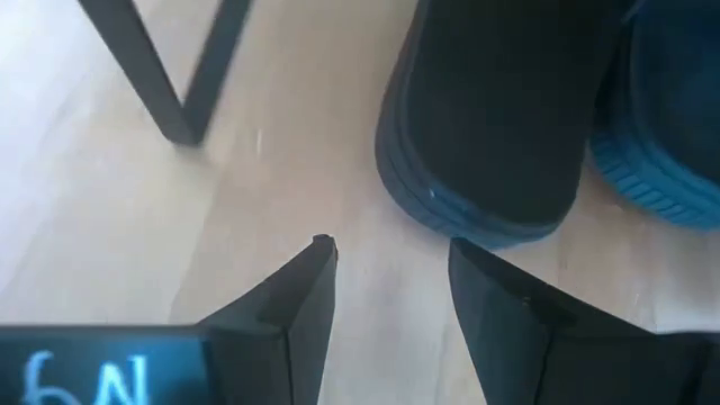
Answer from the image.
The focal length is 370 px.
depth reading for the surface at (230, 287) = 5.0 inches
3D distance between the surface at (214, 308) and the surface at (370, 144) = 3.4 inches
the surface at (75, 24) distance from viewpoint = 5.6 inches
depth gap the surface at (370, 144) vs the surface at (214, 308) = 1.2 inches
